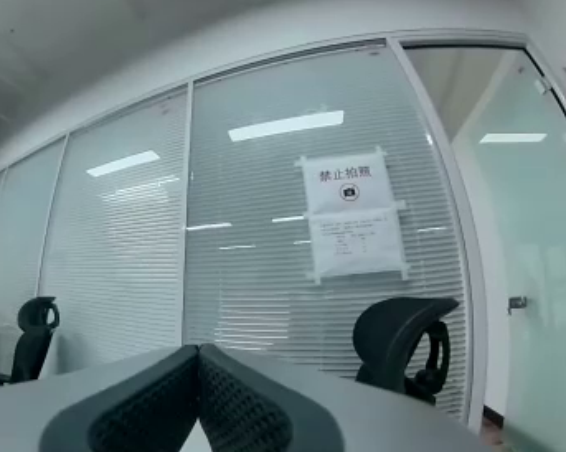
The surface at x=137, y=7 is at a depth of 151 cm.
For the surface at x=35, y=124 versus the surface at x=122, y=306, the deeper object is the surface at x=35, y=124.
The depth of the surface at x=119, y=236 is 105 cm.
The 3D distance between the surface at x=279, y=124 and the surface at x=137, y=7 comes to 191 cm.
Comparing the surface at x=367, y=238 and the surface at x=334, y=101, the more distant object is the surface at x=334, y=101.
